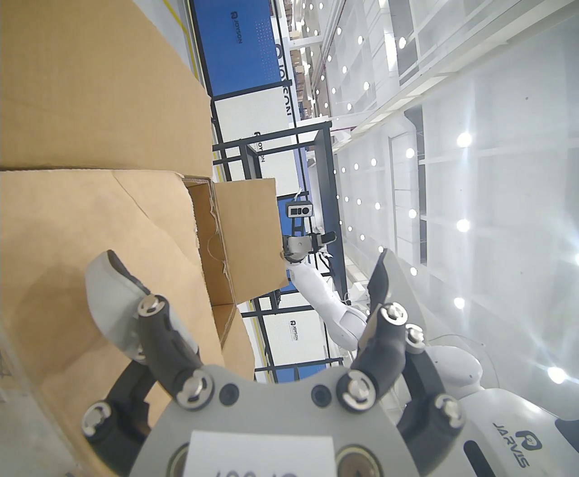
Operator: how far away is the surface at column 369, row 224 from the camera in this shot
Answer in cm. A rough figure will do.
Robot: The surface at column 369, row 224 sits about 570cm away.
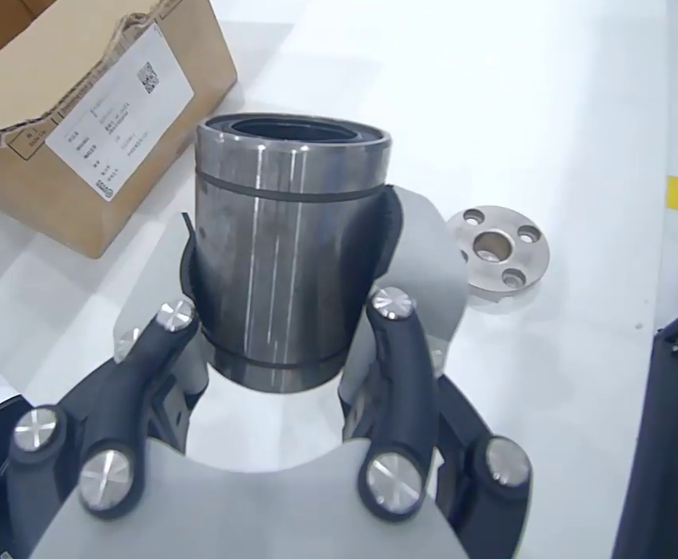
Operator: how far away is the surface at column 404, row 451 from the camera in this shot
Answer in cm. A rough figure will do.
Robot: The surface at column 404, row 451 sits about 7cm away.
